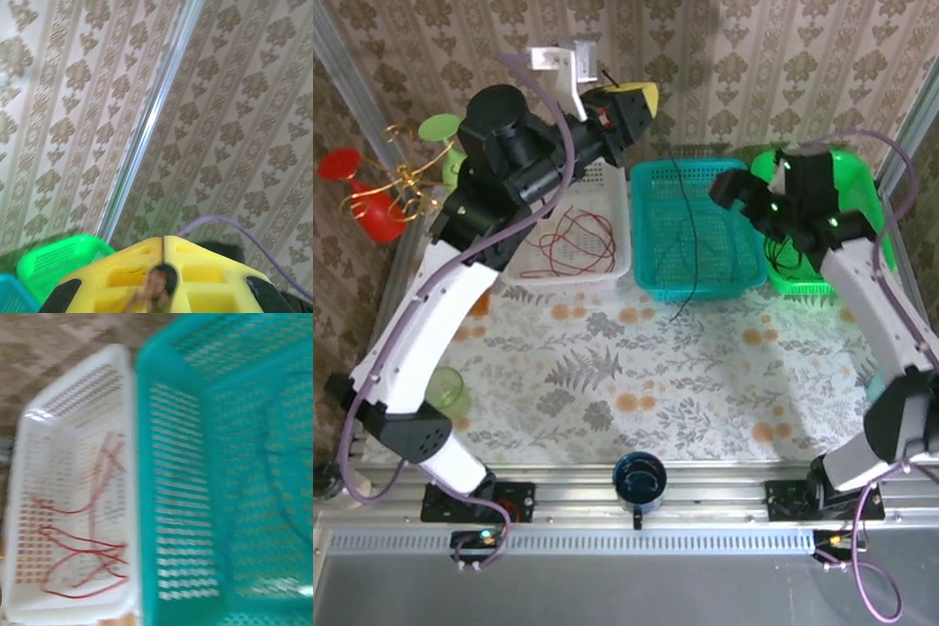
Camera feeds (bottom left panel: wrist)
In camera coordinates, the teal basket at (176,505) has a depth of 373 mm.
Checking point (216,532) against point (23,557), the one with less depth is point (216,532).
Looking at point (79,475) and point (179,329), the camera sits closer to point (179,329).
The distance between the lens and point (211,490) is 413 mm.
The depth of point (163,346) is 401 mm.
The 3D distance between point (179,329) and point (176,599) comes to 295 mm.
